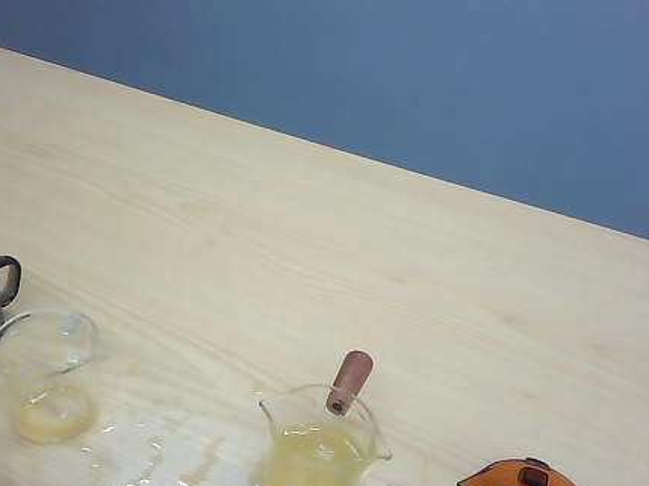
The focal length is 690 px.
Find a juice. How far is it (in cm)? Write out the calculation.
Position in the image: (313, 468)
Edge pixels: (264, 464), (359, 485)
Apparent size = √((359 - 264)² + (485 - 464)²) = 97 px
True size ≈ 5.6 cm
Distance = focal length × true size / apparent size = 690 × 5.6 / 97 = 39.8 cm
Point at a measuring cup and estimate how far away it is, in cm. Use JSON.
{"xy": [41, 347], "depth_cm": 48.4}
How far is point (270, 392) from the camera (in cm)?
46.7
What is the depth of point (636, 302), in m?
0.580
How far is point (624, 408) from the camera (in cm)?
48.2
